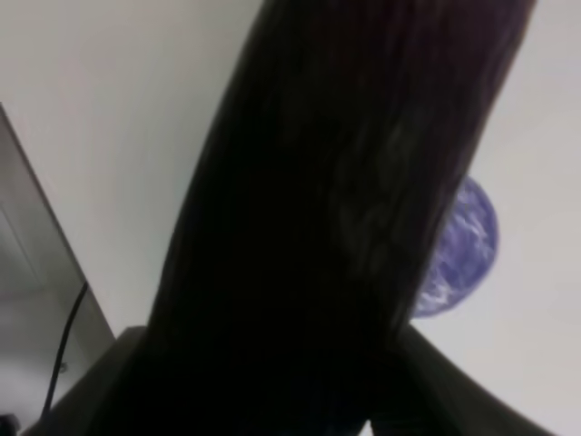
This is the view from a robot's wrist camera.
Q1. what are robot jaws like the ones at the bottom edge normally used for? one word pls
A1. gripping

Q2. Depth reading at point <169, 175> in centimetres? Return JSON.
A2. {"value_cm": 31.3}

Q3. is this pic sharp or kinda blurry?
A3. it's pretty blurry, with soft edges all over.

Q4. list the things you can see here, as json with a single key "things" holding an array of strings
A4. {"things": ["large dark object", "round purple object", "white surface", "grey ledge", "thin black cord", "black gripper jaws"]}

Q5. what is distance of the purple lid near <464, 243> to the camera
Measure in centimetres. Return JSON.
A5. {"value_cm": 21.7}

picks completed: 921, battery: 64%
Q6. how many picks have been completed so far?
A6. 921 picks have been completed so far.

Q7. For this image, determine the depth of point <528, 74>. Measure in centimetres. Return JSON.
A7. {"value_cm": 31.3}

